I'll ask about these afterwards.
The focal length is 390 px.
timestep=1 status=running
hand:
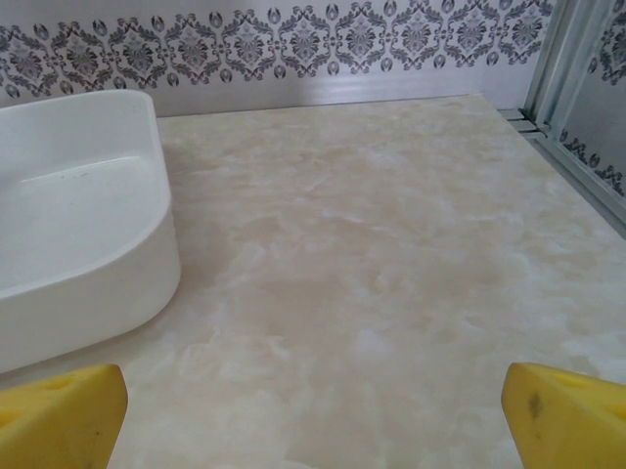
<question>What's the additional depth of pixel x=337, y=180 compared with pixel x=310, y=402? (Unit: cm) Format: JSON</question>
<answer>{"result_cm": 14.3}</answer>
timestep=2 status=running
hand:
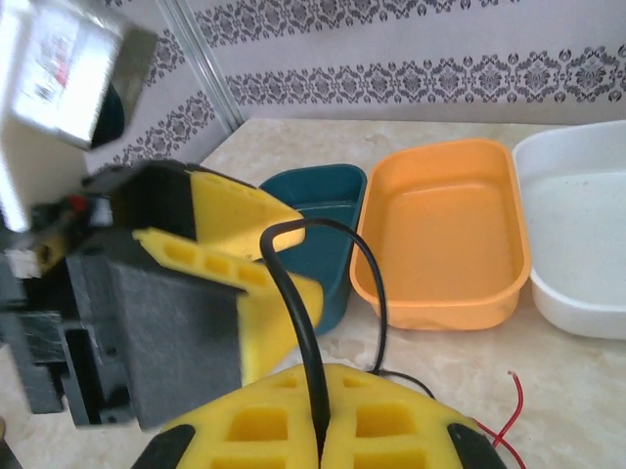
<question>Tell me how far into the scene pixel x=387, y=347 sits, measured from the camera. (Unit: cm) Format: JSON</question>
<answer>{"result_cm": 38.8}</answer>
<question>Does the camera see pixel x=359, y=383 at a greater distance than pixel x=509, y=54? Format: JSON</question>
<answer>{"result": false}</answer>
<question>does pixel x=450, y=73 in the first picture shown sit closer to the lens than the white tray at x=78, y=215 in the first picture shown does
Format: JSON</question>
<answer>{"result": false}</answer>
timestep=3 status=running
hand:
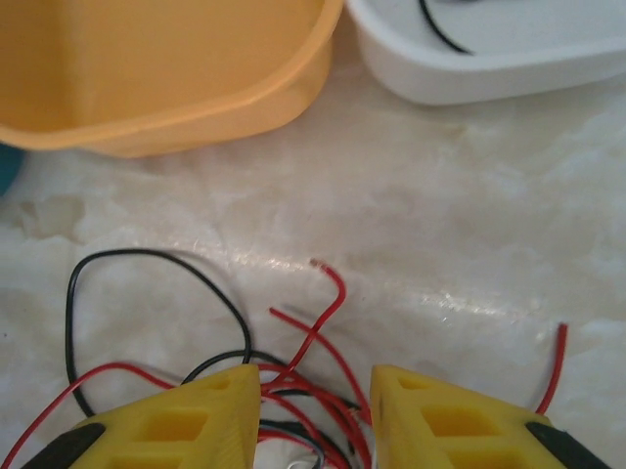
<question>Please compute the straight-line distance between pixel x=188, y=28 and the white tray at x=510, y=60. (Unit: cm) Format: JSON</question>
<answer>{"result_cm": 16.1}</answer>
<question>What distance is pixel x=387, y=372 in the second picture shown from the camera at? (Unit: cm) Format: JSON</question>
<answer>{"result_cm": 37.0}</answer>
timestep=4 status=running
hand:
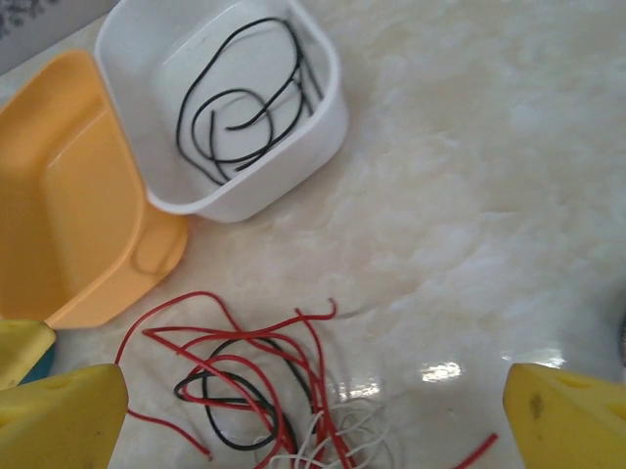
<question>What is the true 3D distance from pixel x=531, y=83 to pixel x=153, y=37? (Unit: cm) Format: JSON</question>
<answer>{"result_cm": 33.6}</answer>
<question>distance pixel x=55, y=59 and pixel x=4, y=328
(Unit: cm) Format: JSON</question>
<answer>{"result_cm": 27.3}</answer>
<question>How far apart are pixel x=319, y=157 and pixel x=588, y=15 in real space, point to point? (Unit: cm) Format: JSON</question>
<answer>{"result_cm": 20.2}</answer>
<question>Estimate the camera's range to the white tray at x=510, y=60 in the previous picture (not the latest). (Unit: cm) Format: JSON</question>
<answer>{"result_cm": 12.7}</answer>
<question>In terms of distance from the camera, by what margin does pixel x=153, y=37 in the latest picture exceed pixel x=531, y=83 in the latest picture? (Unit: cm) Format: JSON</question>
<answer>{"result_cm": 11.6}</answer>
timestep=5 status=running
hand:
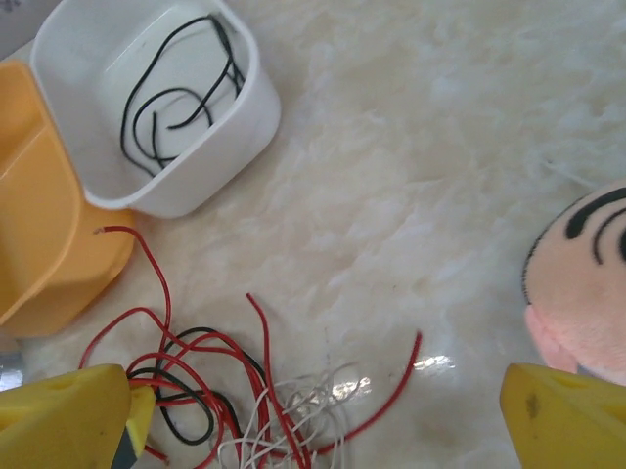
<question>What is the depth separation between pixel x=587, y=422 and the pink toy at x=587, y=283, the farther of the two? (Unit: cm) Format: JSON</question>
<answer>{"result_cm": 7.1}</answer>
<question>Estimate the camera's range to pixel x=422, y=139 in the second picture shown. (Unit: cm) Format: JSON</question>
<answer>{"result_cm": 61.8}</answer>
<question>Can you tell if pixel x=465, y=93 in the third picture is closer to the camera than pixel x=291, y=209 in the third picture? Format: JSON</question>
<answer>{"result": true}</answer>
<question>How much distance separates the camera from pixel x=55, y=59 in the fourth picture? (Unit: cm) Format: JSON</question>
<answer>{"result_cm": 35.1}</answer>
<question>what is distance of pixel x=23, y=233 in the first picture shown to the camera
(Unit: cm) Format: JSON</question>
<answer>{"result_cm": 29.3}</answer>
